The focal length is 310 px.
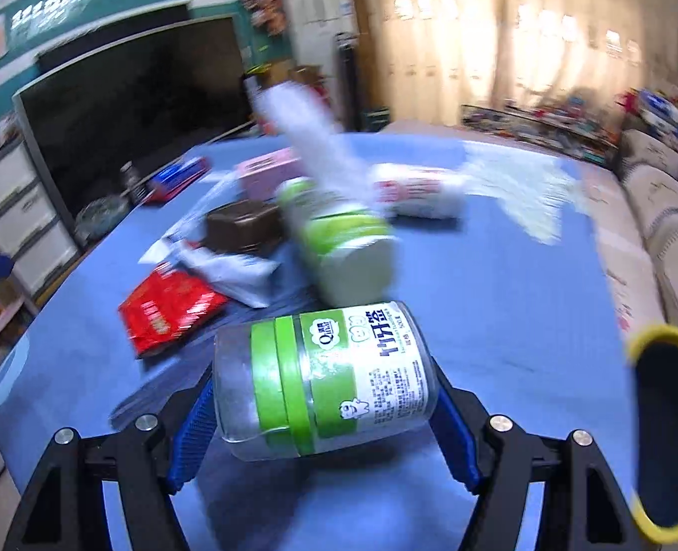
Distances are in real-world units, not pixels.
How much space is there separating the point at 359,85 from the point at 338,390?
8.127 feet

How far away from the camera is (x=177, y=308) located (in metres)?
0.215

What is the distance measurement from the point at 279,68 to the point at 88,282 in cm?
203.0

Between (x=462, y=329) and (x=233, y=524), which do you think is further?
(x=462, y=329)

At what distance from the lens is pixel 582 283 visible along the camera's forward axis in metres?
0.199

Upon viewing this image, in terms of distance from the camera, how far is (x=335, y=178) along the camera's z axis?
0.207 meters

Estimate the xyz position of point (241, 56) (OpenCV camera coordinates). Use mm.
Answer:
(-621, -1470, 1597)

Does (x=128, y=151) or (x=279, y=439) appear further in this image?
(x=128, y=151)

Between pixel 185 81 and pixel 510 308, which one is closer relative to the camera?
pixel 510 308

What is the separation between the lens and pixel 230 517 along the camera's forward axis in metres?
0.115

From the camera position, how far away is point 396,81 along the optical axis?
2.349m

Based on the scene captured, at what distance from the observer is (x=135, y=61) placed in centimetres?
106.0

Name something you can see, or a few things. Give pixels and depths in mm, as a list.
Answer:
- blue table [501, 282]: 212 mm
- jar [326, 382]: 86 mm

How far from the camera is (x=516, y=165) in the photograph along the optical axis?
1.039 ft

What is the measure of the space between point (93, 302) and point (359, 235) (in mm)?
287

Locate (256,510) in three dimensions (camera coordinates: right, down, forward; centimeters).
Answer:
(-4.0, 12.0, 11.9)

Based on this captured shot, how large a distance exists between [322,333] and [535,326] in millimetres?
165

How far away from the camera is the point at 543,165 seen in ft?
1.009
